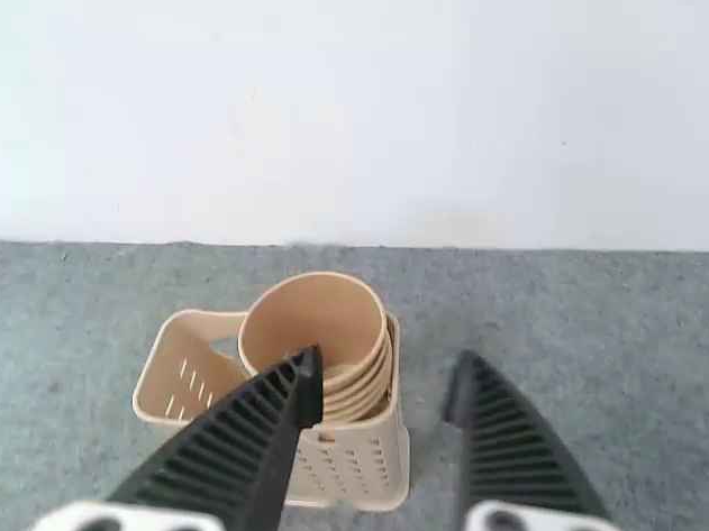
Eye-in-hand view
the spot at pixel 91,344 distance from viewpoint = 51.2 centimetres.
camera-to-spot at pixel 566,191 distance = 46.7 centimetres.
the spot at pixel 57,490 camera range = 42.0 centimetres.
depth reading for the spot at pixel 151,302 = 53.7 centimetres.
